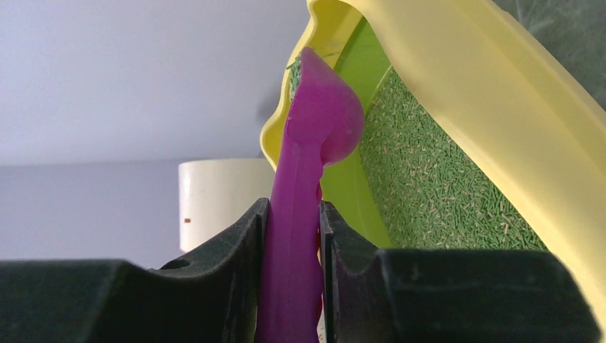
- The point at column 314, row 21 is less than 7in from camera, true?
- no
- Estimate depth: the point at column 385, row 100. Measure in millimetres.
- 380mm
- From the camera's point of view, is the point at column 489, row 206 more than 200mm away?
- yes
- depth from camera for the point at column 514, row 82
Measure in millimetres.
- 161mm
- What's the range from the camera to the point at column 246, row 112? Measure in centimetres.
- 73.5cm
